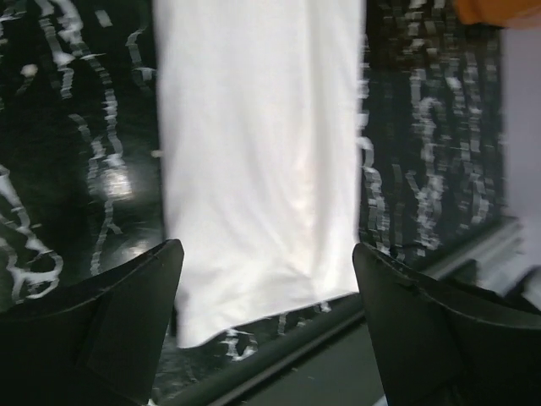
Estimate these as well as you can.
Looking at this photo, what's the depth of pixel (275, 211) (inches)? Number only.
11.9
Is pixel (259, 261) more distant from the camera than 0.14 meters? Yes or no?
Yes.
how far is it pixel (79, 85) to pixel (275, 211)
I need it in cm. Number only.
17.7
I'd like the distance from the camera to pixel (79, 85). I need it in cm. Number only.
21.4
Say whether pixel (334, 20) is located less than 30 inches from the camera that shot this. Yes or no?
Yes.
